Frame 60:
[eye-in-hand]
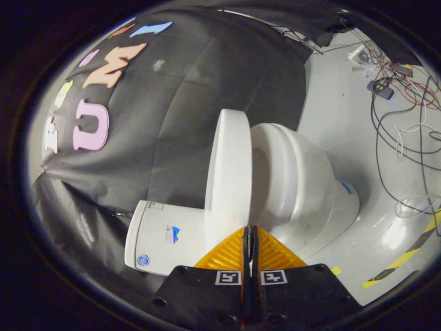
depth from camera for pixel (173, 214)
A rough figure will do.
Estimated at 19 inches.
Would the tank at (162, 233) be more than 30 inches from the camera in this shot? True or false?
False
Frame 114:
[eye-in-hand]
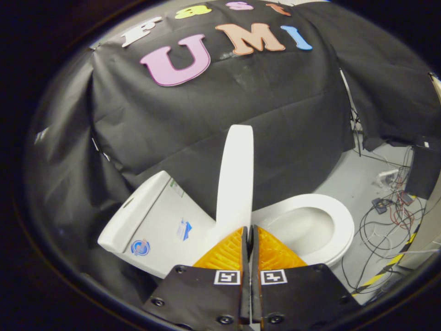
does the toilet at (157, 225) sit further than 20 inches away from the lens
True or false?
False
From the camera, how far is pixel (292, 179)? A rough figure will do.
Estimated at 30 inches.
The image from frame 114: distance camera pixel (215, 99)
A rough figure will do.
Around 23 inches.
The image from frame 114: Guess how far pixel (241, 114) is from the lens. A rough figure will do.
It's 24 inches away.
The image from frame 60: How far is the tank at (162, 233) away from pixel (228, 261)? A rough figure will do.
Estimated: 17 inches.
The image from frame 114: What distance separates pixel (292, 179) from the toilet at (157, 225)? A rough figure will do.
Looks like 29 inches.
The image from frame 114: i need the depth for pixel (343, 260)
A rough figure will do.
It's 14 inches away.
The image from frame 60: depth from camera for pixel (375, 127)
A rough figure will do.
Roughly 11 inches.
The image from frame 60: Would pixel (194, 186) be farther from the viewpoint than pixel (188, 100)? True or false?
True
